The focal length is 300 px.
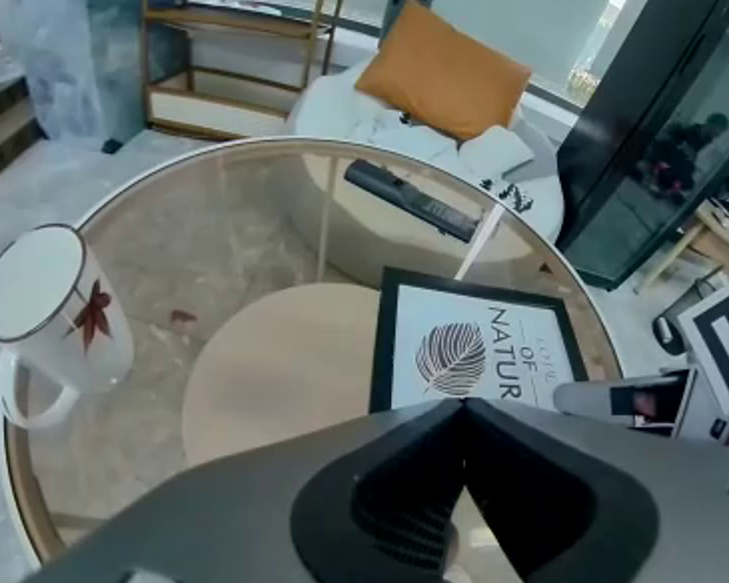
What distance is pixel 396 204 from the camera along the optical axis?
0.35 metres

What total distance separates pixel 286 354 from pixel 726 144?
4.038 ft

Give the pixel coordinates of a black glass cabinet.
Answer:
(672, 132)

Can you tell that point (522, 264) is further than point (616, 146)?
No

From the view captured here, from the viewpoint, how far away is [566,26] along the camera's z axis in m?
0.81

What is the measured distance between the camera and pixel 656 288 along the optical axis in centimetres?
103.0

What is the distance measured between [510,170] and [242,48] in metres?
1.22

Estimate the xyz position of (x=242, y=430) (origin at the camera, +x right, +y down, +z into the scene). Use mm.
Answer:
(-181, 199, 437)

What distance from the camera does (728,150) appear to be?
0.40 meters

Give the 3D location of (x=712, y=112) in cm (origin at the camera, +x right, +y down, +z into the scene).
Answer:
(87.1, -45.7, 35.6)

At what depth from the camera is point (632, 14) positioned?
2.077ft

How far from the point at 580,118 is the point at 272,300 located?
1.15 m

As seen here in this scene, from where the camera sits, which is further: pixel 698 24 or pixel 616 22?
pixel 616 22

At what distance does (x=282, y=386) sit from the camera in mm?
483

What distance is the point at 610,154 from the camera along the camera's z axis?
62.2 cm

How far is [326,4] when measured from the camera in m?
1.07

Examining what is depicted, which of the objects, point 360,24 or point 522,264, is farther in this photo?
point 360,24

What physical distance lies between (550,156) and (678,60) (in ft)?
1.75
